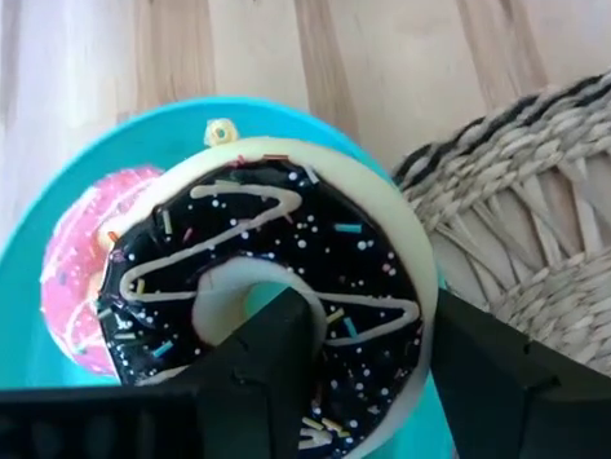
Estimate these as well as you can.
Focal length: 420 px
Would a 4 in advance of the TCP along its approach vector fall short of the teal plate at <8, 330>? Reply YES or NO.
NO
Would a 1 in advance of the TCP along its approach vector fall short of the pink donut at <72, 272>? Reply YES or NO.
YES
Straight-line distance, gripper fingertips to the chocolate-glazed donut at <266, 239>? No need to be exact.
Right now, the chocolate-glazed donut at <266, 239> is 4 cm from the gripper tips.
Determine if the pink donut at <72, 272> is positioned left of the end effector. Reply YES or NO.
YES
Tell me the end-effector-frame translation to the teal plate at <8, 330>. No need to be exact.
The fingertips will meet the teal plate at <8, 330> after a gripper-frame move of 15 cm to the left, 5 cm down and 6 cm forward.
